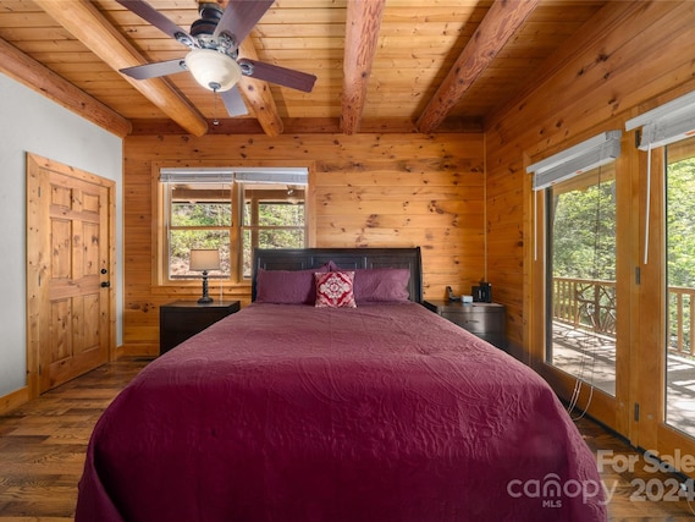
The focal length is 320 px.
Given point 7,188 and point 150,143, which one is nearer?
point 7,188

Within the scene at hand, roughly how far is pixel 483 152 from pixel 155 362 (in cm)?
376

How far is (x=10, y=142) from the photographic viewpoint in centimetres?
235

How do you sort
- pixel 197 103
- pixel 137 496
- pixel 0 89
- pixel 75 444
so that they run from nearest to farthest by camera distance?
pixel 137 496 → pixel 75 444 → pixel 0 89 → pixel 197 103

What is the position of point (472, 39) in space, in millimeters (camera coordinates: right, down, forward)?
(858, -1536, 2249)

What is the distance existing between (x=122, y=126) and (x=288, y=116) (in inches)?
73.6

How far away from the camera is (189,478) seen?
1.11 meters

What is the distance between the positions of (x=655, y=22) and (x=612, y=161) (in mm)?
731

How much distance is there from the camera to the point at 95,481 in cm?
106

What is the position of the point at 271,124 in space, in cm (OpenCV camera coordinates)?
(-81, -144, 330)

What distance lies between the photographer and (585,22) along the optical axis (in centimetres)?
225

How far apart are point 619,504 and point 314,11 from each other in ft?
10.4

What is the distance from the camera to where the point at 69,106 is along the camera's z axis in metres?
2.85

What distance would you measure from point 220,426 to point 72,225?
3020 mm

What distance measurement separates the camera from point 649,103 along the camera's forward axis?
1.85 meters

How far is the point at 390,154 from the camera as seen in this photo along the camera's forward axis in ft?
12.1

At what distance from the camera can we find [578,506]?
1.17m

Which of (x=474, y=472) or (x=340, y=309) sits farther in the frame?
(x=340, y=309)

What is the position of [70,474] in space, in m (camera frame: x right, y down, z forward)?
(-1.49, 1.15, 1.63)

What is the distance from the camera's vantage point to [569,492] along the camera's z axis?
3.90 ft

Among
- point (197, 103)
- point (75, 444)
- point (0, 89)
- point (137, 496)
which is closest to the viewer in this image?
point (137, 496)

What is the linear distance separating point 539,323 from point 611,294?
29.3 inches

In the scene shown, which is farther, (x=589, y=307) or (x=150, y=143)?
(x=150, y=143)
